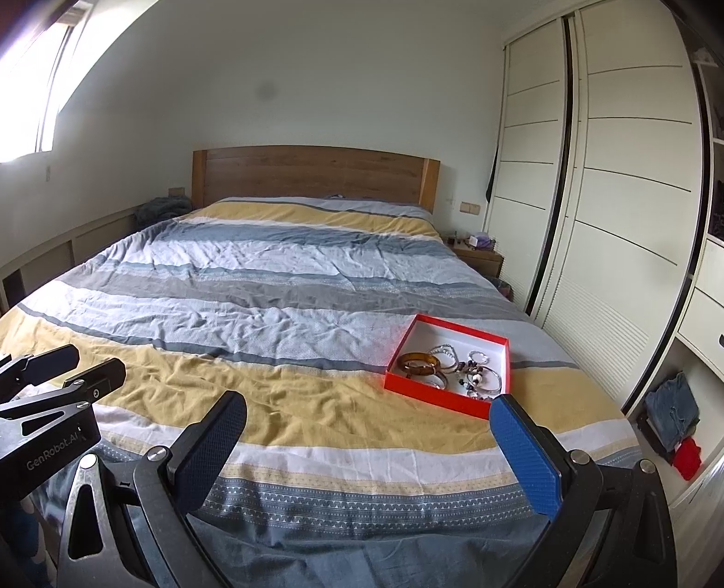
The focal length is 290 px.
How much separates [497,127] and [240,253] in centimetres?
215.7

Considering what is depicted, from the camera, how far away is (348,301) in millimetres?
711

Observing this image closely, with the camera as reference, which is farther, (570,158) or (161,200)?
(161,200)

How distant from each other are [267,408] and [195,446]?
34.2cm

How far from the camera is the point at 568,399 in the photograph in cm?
41.9

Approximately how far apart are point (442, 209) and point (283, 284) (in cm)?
172.9

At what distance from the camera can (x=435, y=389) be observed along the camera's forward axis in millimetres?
409

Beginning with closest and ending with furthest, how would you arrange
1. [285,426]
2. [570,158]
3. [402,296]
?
[285,426]
[402,296]
[570,158]

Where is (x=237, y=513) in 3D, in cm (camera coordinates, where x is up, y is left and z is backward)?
(-23.0, 13.6, -21.6)

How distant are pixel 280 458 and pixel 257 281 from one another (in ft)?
1.89

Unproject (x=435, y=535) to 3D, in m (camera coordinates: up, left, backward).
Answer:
(-0.261, -0.079, -0.219)

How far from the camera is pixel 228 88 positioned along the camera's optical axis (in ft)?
5.30

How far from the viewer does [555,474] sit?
53mm

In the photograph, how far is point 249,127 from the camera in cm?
176.4

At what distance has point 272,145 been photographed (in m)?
1.81

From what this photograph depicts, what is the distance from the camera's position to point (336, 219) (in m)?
1.63

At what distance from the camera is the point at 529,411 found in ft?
1.30

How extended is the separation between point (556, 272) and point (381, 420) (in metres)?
1.47

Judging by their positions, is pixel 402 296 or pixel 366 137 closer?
pixel 402 296

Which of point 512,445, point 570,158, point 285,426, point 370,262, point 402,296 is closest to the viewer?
point 512,445

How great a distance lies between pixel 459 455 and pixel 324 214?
60.30 inches

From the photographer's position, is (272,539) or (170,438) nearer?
(272,539)

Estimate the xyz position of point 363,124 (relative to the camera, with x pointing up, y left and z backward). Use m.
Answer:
(1.247, -0.002, -1.841)
